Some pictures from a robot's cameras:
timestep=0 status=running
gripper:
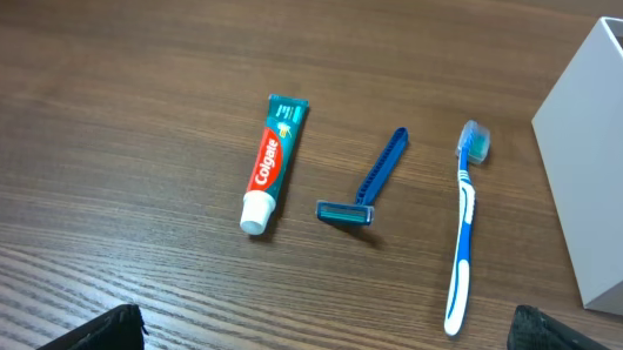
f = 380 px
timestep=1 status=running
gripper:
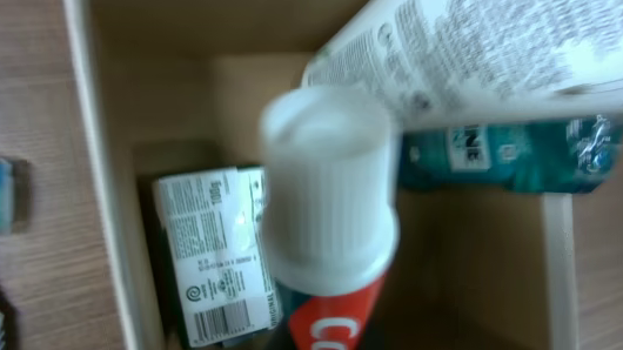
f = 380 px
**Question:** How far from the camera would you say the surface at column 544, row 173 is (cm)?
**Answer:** 13.7

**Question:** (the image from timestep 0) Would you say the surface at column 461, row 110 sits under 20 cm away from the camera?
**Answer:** No.

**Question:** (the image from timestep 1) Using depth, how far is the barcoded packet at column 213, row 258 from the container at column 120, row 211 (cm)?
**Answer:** 8.1

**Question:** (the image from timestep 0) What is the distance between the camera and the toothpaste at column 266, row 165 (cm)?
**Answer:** 27.1

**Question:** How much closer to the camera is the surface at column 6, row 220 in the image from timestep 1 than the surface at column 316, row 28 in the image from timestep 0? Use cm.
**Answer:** 26.1

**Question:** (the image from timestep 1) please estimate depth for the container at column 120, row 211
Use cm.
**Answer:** 11.3

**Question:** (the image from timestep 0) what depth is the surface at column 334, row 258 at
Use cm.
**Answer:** 24.5

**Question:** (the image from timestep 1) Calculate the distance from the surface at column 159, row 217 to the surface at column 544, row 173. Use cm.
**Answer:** 16.7

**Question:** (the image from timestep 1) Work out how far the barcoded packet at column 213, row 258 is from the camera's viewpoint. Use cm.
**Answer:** 18.8

